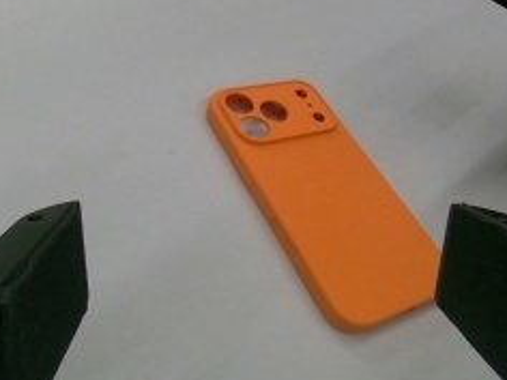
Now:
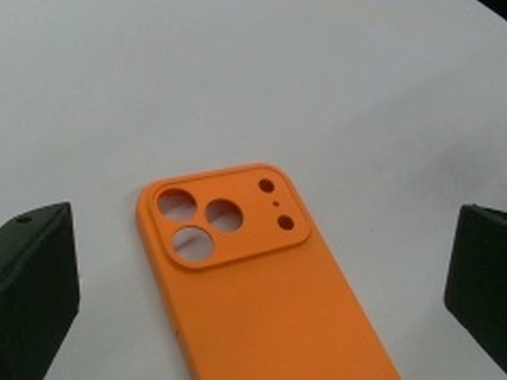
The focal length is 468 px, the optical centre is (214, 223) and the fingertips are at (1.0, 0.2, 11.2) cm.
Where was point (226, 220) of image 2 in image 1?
[276, 114]
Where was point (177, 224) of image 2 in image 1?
[241, 115]
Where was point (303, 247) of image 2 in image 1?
[333, 132]
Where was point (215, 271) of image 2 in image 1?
[274, 145]
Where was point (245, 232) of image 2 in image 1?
[291, 122]
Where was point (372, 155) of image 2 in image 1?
[376, 82]
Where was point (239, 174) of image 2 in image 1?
[280, 86]
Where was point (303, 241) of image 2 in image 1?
[333, 128]
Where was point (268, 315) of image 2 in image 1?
[315, 173]
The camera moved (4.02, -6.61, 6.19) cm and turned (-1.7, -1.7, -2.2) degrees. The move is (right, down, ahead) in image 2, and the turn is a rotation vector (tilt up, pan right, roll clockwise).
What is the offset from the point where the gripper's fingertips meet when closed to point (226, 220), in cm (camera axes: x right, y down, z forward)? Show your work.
Match in image 1: (276, 114)
Lens distortion: small
With the camera's turn undone = (276, 114) rotated by (1.7, 1.7, 2.2) degrees = (295, 101)
Shift in y = 101 - 220 = -119 px
Pixels from centre = 101 - 223 = -122 px
Depth = (focal length * move down - pixels from centre * move ahead) / shift = (468 * (-6.61) - (-122) * 6.19) / (-119) = (-3093.48 - (-755.18)) / (-119) = -2338.3 / (-119) = 19.6 cm
Right of the camera = (x - centre x) * depth / focal length = (226 - 214) * 19.6 / 468 = 0.5 cm
Down from the camera = (y - centre y) * depth / focal length = (220 - 223) * 19.6 / 468 = -0.1 cm
Offset = (right, down, depth) - fingertips = (0.5, -0.1, 19.6) - (1.0, 0.2, 11.2) = (-0.5, -0.3, 8.4) cm
Between the fingers? no
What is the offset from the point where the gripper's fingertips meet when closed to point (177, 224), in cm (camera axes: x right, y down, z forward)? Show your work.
Match in image 1: (241, 115)
Lens distortion: small
With the camera's turn undone = (241, 115) rotated by (1.7, 1.7, 2.2) degrees = (260, 101)
Shift in y = 101 - 224 = -123 px
Pixels from centre = 101 - 223 = -122 px
Depth = (focal length * move down - pixels from centre * move ahead) / shift = (468 * (-6.61) - (-122) * 6.19) / (-123) = (-3093.48 - (-755.18)) / (-123) = -2338.3 / (-123) = 19.0 cm
Right of the camera = (x - centre x) * depth / focal length = (177 - 214) * 19.0 / 468 = -1.5 cm
Down from the camera = (y - centre y) * depth / focal length = (224 - 223) * 19.0 / 468 = 0.0 cm
Offset = (right, down, depth) - fingertips = (-1.5, 0.0, 19.0) - (1.0, 0.2, 11.2) = (-2.5, -0.2, 7.8) cm
Between the fingers? no
